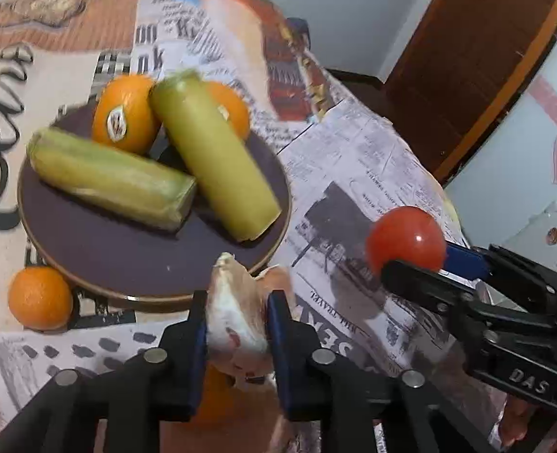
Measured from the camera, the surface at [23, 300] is 9.9 centimeters away.
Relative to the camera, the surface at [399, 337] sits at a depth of 20.3 centimeters.
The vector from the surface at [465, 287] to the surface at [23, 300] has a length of 21.0 centimeters.
